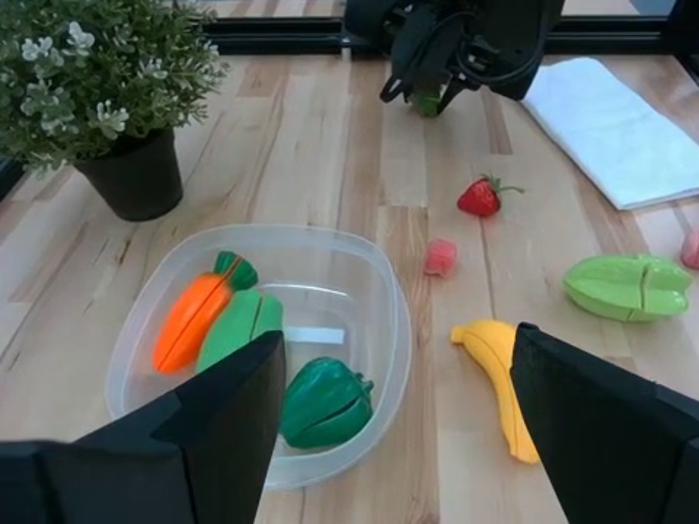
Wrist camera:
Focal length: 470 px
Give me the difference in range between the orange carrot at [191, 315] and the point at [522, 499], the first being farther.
4.2 cm.
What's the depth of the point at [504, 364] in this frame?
28.6 cm.
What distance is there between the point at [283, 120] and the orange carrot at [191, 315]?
29.4 cm.
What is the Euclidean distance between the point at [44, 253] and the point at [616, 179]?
51.0 cm.
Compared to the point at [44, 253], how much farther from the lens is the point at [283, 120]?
12.4 cm.
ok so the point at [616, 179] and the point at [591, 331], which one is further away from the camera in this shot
The point at [616, 179].
